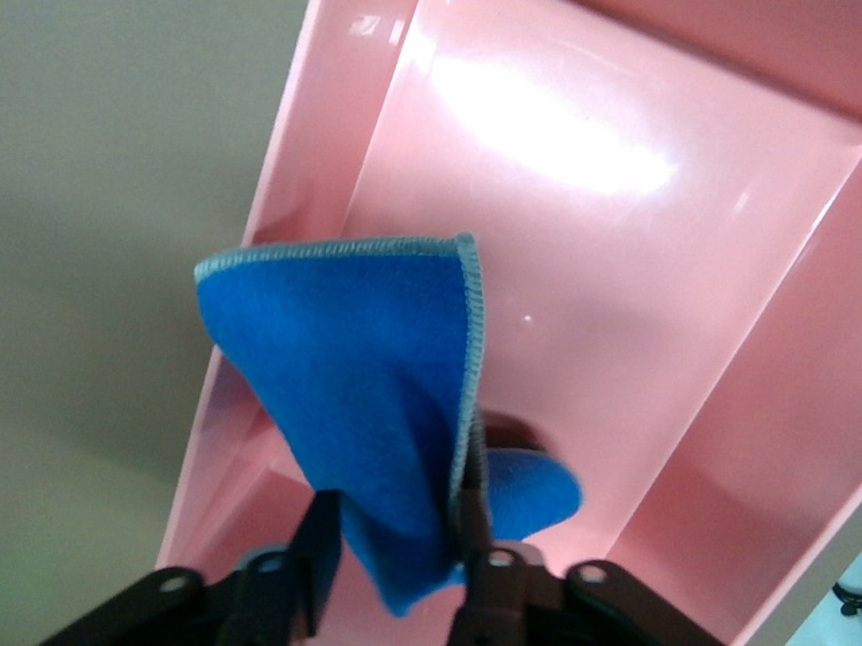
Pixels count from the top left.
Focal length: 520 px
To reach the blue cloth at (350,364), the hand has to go left.
